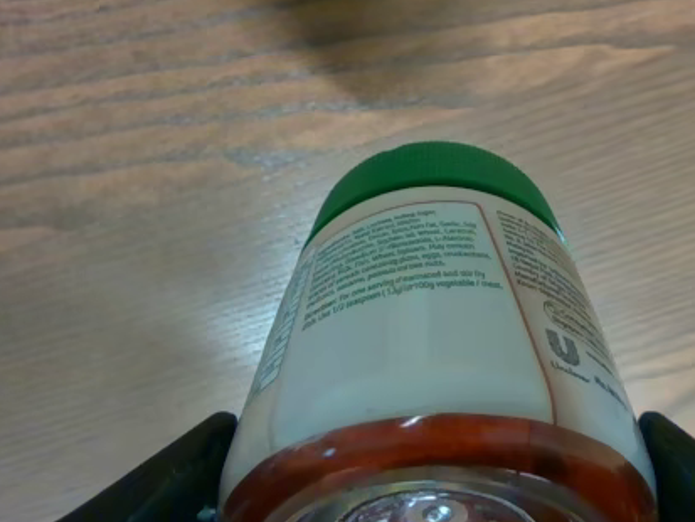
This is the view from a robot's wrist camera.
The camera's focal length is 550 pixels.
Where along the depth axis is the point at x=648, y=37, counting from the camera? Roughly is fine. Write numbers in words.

twenty-three centimetres

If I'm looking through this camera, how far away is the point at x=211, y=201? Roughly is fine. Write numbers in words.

twenty-five centimetres

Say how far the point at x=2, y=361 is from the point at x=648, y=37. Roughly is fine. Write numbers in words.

thirty-three centimetres

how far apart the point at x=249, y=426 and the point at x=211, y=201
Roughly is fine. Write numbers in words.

eighteen centimetres

